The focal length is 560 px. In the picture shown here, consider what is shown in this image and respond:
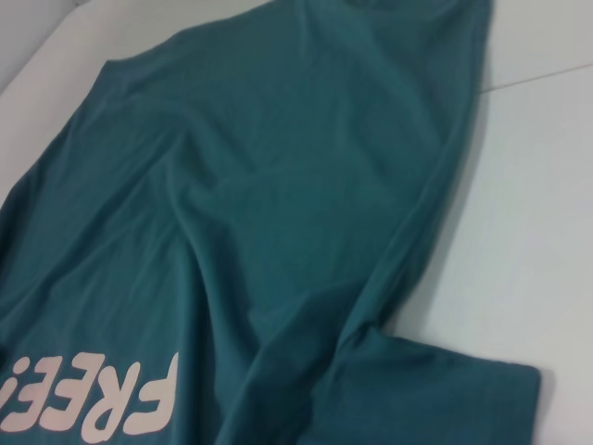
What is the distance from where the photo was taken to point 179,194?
447 mm

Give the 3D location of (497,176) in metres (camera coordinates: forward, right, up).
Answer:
(0.309, 0.107, 0.027)

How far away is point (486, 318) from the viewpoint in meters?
0.259

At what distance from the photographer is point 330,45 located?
19.40 inches

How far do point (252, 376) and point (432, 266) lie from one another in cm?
10.7

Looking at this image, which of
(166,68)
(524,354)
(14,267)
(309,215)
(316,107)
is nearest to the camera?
(524,354)

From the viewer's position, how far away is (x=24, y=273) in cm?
50.4

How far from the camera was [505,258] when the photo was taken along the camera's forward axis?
0.274 meters

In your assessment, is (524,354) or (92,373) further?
(92,373)

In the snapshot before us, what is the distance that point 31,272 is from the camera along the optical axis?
0.498m

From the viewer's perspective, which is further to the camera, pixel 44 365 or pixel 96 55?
pixel 96 55

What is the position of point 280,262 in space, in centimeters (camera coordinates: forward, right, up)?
(34.4, -1.3, -2.3)

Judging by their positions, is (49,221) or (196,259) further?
(49,221)

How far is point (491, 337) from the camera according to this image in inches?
9.91

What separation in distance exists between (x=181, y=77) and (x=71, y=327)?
311 mm

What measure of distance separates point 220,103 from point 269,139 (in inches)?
4.27

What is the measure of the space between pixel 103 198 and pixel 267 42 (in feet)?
0.732

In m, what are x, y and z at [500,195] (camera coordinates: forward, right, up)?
(0.300, 0.105, 0.016)

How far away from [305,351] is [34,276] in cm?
31.2

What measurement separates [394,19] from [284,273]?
0.245 metres

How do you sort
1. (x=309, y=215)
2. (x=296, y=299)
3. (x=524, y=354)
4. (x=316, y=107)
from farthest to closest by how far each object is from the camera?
(x=316, y=107) → (x=309, y=215) → (x=296, y=299) → (x=524, y=354)

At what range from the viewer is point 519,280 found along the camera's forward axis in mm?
263

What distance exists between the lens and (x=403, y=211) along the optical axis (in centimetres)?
32.2
